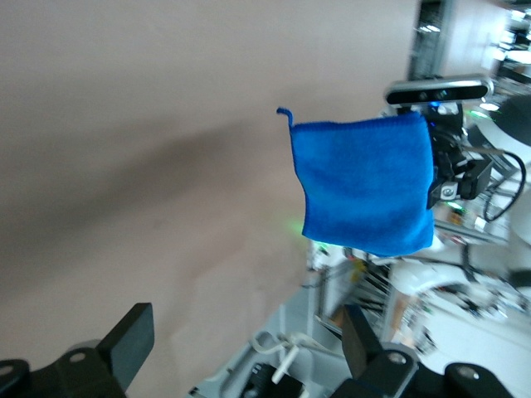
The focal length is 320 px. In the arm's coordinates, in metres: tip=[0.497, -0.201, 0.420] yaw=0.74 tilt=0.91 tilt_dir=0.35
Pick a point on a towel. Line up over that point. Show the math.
Towel: pixel (363, 172)
Spot straight below the gripper: (11, 175)
Offset right in the picture ~ 0.226 m
Offset up in the picture ~ 0.017 m
Picture right, in the arm's axes = (cos(yaw), sin(yaw)) = (cos(0.74), sin(0.74)) = (0.738, 0.674)
Picture up, in the arm's axes = (-sin(yaw), cos(yaw)) = (-0.674, 0.738)
Move = offset right * picture right + offset up * picture up = 0.226 * (0.738, 0.674) + 0.017 * (-0.674, 0.738) = (0.155, 0.165) m
Goal = tip + move = (0.497, -0.201) + (0.155, 0.165) = (0.652, -0.036) m
Length of the move = sqrt(0.155**2 + 0.165**2) = 0.226 m
Lined up already (within 0.02 m)? 0.226 >= 0.02, so no
